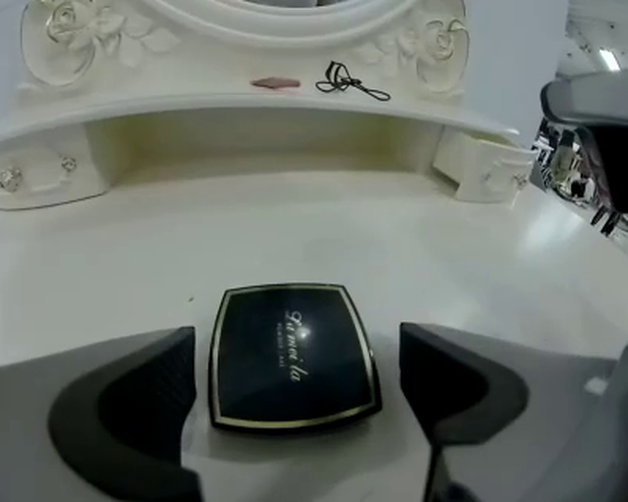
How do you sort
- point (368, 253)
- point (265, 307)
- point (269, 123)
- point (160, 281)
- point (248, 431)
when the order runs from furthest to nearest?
1. point (269, 123)
2. point (368, 253)
3. point (160, 281)
4. point (265, 307)
5. point (248, 431)

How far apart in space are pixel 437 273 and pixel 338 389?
12.3cm

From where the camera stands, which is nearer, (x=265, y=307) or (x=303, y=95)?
(x=265, y=307)

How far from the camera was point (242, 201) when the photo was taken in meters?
0.212

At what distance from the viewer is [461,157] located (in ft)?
0.810

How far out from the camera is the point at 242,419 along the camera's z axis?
3.10 inches

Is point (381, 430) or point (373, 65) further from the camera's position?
point (373, 65)

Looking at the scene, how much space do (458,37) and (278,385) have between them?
506 mm

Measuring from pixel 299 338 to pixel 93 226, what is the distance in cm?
19.7

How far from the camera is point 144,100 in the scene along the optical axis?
0.143m

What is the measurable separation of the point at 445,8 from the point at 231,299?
1.581 ft

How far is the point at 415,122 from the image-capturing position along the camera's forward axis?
0.930 ft

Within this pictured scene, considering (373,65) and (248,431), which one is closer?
(248,431)

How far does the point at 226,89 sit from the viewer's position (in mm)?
185

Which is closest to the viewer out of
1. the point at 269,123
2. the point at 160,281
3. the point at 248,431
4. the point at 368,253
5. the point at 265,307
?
the point at 248,431

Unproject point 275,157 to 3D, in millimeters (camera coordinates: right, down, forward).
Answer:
(-51, -124, 295)

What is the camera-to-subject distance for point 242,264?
0.157 metres

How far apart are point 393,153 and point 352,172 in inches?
4.45

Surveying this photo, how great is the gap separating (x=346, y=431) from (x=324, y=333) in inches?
1.77

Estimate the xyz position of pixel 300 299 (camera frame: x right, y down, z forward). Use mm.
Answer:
(-6, 24, 117)

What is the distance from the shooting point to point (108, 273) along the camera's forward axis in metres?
0.131

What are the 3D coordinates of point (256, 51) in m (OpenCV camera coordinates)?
(-0.069, -0.238, 0.221)

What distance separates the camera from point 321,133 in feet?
1.011
